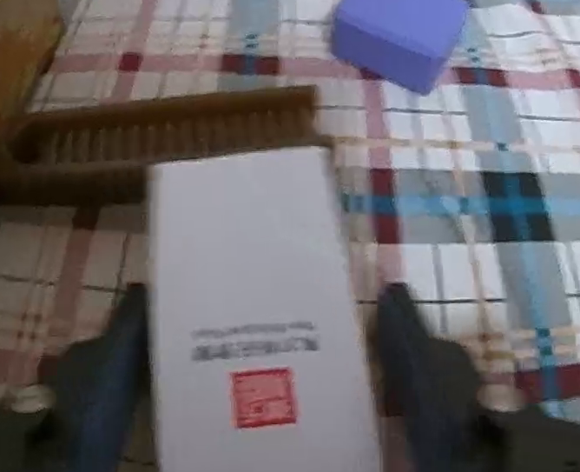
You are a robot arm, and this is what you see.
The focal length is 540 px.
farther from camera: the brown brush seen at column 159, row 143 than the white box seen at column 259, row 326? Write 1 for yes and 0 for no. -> 1
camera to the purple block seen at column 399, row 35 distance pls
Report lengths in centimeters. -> The depth is 16 cm.
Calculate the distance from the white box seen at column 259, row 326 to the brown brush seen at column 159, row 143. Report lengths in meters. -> approx 0.06 m
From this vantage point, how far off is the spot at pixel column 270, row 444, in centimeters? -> The depth is 9 cm.
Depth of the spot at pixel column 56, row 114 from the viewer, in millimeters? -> It's 139 mm away.
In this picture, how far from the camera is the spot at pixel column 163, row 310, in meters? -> I'd estimate 0.10 m.
